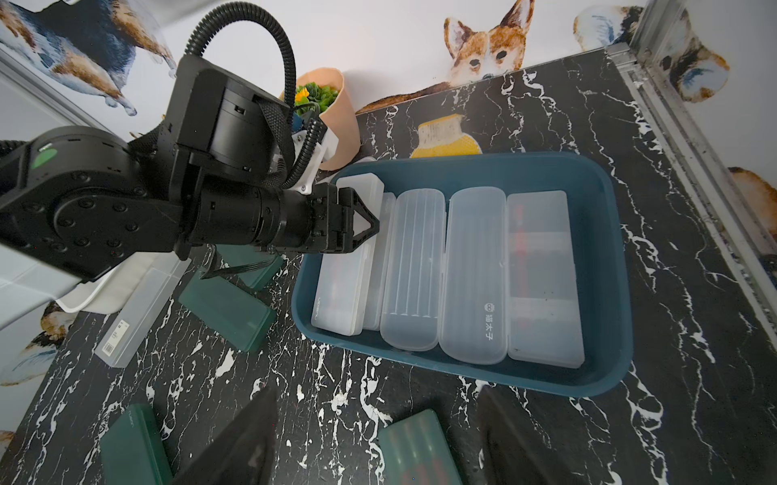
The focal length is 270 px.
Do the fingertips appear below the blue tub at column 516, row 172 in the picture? Yes.
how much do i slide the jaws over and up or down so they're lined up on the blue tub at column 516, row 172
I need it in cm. 17.9 centimeters right, then 0.9 centimeters up.
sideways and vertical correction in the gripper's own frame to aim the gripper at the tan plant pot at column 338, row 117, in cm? 6.8 centimeters left, then 6.4 centimeters up.
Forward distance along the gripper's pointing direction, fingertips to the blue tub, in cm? About 29.5 centimeters.
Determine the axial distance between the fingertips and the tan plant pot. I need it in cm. About 43.0 centimeters.
